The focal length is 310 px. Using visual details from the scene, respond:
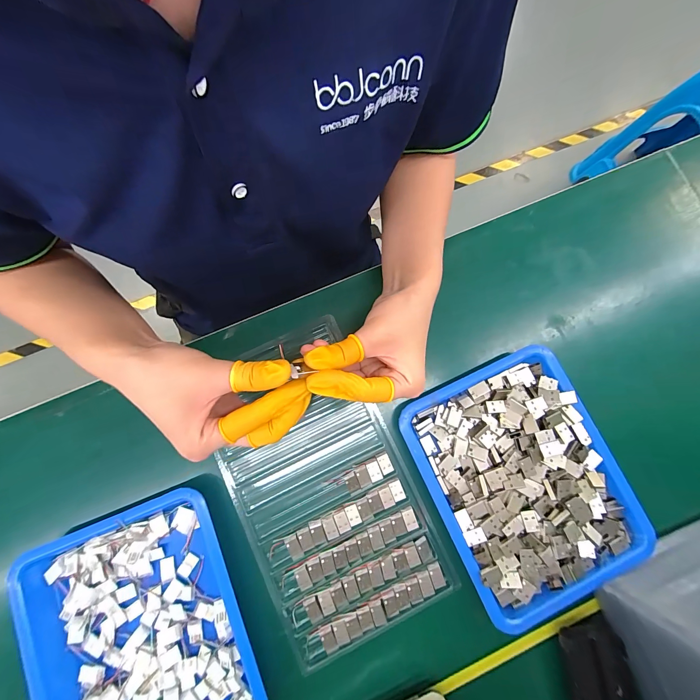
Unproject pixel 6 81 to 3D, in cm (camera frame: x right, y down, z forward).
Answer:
(-14.6, -11.4, 13.1)

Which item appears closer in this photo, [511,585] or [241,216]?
[241,216]

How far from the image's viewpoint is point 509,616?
0.891ft

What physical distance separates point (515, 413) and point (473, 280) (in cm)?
15.2

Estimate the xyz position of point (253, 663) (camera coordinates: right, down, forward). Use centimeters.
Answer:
(-8.1, 26.4, 25.8)

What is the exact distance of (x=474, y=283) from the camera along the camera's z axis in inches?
13.76

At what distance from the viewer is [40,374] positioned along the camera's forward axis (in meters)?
1.11

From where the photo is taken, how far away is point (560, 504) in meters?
0.28

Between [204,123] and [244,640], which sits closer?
[204,123]

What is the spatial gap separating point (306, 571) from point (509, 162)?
4.823 feet

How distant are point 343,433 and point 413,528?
111 millimetres

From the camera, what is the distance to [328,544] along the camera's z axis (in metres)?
0.29

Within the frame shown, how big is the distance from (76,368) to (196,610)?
4.003ft

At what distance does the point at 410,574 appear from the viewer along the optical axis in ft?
0.95

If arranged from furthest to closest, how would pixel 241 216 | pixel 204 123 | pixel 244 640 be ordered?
pixel 244 640 → pixel 241 216 → pixel 204 123

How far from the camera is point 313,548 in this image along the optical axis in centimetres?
29.2

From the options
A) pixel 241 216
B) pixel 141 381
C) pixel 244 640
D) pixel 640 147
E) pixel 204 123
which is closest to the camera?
pixel 204 123

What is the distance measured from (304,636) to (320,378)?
255mm

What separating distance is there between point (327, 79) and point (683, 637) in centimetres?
43.5

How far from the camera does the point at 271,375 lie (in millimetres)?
193

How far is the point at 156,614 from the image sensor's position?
0.28 m

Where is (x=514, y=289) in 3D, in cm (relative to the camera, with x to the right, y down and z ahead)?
(18.5, -6.8, 34.6)

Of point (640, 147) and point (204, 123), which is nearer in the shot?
point (204, 123)
